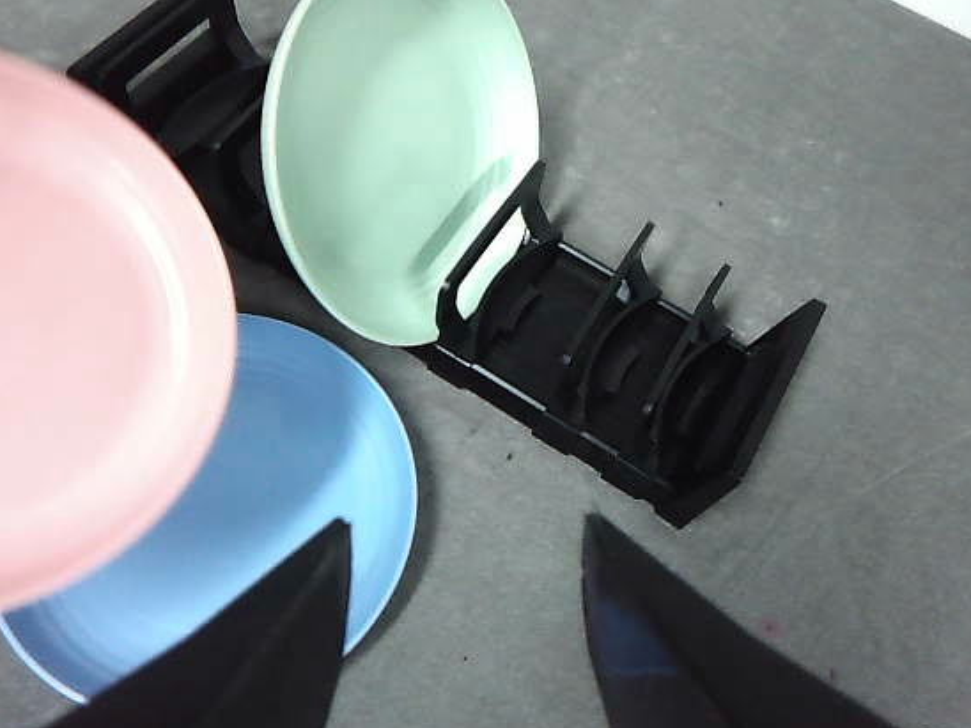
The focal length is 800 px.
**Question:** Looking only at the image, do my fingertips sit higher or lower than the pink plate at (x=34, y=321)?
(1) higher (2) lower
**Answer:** (2)

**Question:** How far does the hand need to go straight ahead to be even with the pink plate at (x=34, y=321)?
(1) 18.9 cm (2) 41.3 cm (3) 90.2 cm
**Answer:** (1)

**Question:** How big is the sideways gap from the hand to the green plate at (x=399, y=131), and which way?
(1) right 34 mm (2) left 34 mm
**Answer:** (2)

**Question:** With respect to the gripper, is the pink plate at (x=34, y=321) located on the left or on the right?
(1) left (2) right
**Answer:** (1)

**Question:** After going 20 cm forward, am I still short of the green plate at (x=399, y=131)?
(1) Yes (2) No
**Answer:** (1)

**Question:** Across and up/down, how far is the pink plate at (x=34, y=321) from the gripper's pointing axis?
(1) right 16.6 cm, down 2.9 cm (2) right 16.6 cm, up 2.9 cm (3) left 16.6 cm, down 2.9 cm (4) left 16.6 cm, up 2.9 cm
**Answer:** (3)

